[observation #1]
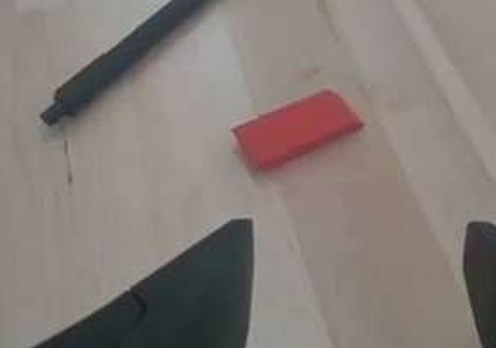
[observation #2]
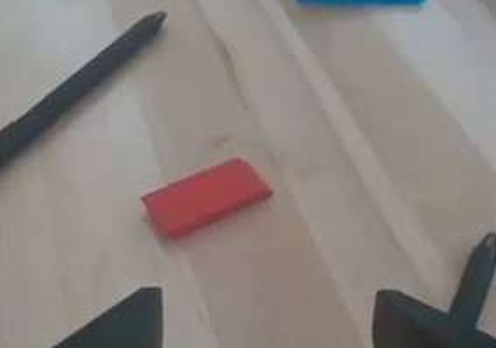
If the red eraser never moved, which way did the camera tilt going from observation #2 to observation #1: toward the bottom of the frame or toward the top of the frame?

toward the bottom of the frame

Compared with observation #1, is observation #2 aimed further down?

no

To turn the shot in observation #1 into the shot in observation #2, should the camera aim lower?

no

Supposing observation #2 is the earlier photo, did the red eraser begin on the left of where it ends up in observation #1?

yes

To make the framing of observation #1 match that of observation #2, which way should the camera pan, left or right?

right

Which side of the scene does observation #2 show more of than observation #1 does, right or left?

right

